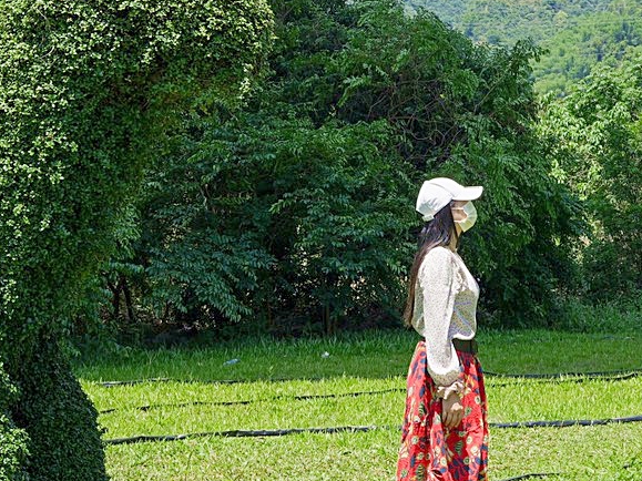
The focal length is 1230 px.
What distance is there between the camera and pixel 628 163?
759 inches

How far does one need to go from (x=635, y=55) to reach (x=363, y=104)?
963 centimetres

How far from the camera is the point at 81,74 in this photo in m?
5.08

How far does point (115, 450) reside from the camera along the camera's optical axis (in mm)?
8917

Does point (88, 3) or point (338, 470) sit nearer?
point (88, 3)

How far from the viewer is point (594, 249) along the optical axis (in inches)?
747

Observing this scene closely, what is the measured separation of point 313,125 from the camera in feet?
54.2

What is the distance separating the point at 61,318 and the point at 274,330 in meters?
10.7

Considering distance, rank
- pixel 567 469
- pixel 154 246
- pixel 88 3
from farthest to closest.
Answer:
pixel 154 246 > pixel 567 469 > pixel 88 3

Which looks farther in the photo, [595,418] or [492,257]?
[492,257]

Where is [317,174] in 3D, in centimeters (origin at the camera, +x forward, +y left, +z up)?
(1561, 4, 84)

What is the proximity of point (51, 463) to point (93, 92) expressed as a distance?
64.4 inches

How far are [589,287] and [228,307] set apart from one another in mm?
6618

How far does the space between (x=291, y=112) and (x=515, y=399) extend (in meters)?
6.53

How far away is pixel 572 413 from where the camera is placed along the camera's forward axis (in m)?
9.98

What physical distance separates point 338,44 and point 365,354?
5.28 metres

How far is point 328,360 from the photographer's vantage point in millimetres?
13720

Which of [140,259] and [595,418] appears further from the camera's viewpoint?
[140,259]

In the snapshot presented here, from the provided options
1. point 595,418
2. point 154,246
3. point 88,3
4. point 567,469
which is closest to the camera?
point 88,3

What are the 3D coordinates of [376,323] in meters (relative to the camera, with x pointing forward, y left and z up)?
(16.48, -0.74, -1.08)

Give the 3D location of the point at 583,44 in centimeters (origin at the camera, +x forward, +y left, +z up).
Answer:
(4545, -992, 736)

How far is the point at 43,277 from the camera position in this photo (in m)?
5.32

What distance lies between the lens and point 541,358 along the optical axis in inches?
537
